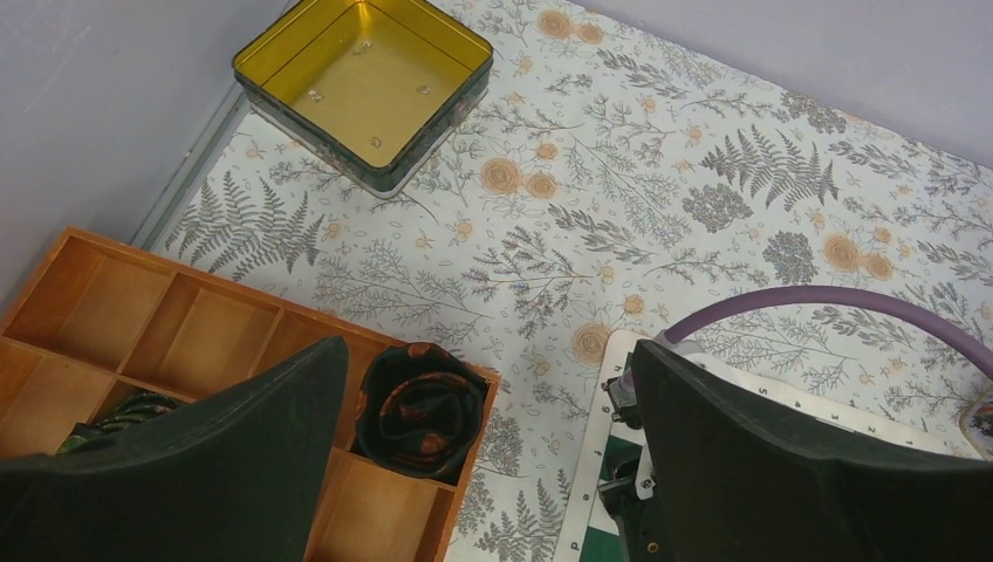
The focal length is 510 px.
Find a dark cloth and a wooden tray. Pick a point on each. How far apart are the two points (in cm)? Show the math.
Dark cloth: pixel (418, 412), depth ~ 36.4 cm
Wooden tray: pixel (122, 322), depth ~ 39.6 cm
Difference across the image ~ 25.0 cm
Depth difference = 39.6 - 36.4 = 3.2 cm
Straight-line distance = sqrt(difference across the image**2 + depth difference**2) = sqrt(25.0**2 + 3.2**2) = 25.2 cm
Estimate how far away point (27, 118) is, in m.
0.326
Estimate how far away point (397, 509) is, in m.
0.385
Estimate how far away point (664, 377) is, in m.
0.121
